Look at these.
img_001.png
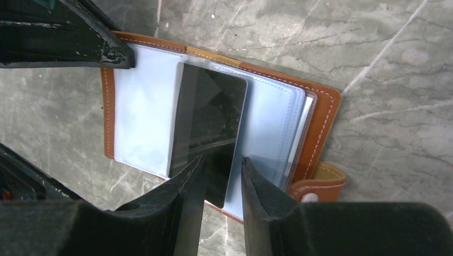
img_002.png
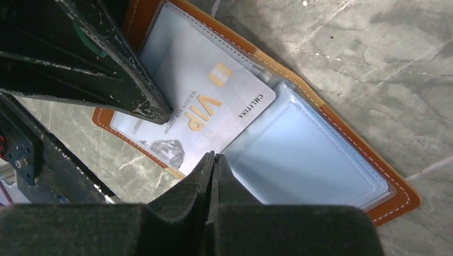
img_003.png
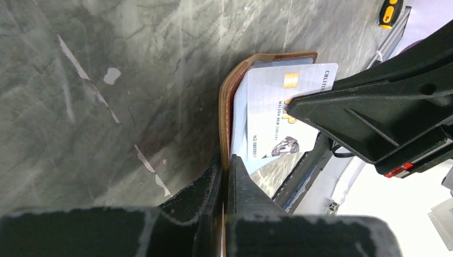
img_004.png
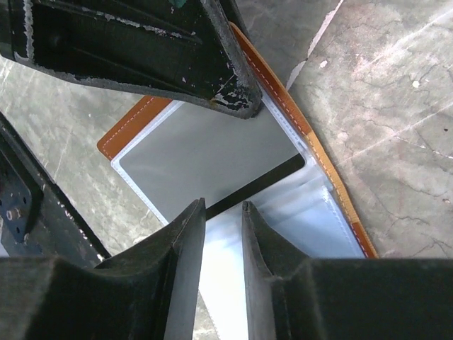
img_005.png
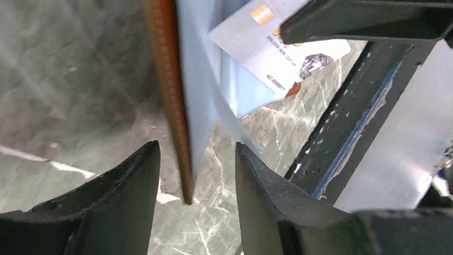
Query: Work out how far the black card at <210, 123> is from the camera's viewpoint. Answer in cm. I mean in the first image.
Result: 16
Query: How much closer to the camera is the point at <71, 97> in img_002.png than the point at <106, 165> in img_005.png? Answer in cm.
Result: 4
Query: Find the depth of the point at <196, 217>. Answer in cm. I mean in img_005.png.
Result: 23
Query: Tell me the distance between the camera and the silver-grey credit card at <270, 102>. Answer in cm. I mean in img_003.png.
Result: 17
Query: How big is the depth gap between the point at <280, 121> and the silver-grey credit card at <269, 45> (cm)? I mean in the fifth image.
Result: 8
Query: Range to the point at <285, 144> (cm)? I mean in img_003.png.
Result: 20
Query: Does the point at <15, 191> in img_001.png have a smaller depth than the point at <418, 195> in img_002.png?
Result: Nope
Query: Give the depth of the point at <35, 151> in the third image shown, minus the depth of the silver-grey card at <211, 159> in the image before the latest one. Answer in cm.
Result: -6
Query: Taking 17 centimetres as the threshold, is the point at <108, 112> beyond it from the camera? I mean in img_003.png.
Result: Nope
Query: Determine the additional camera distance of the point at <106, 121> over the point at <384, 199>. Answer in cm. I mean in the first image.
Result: 7
